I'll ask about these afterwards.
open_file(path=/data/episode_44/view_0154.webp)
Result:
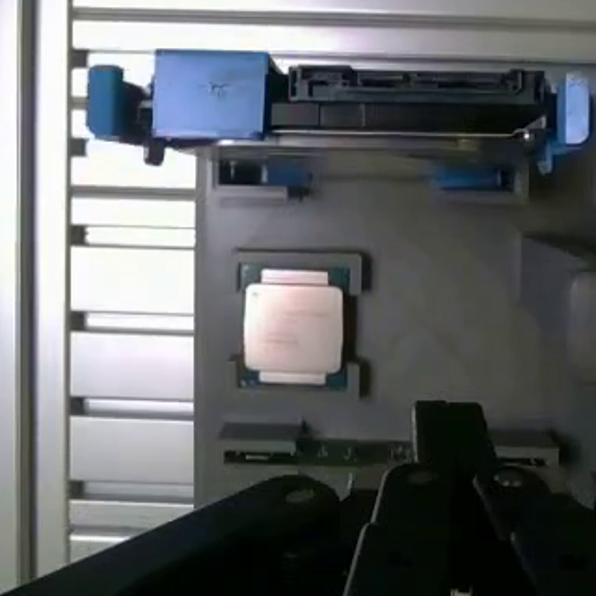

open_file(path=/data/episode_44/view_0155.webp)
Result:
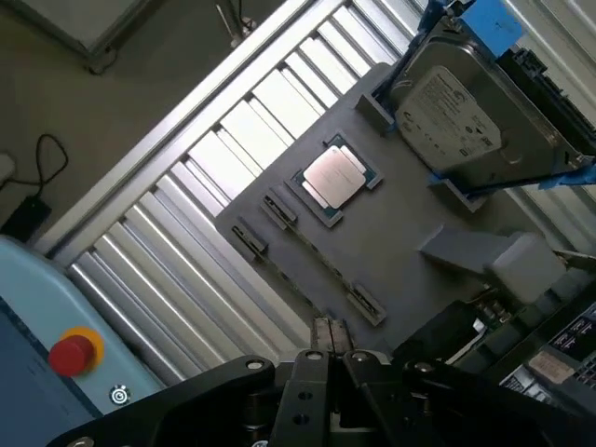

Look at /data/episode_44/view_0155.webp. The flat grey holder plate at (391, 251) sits 32 cm from the camera.
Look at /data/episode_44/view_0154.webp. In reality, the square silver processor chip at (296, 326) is 4 cm wide.
